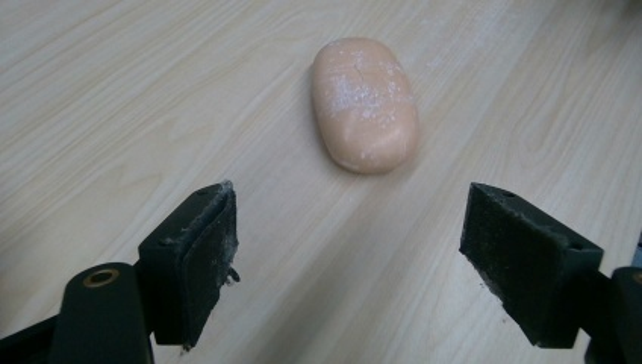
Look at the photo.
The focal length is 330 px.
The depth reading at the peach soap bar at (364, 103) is 180 mm.
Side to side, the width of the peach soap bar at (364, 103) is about 57 mm.
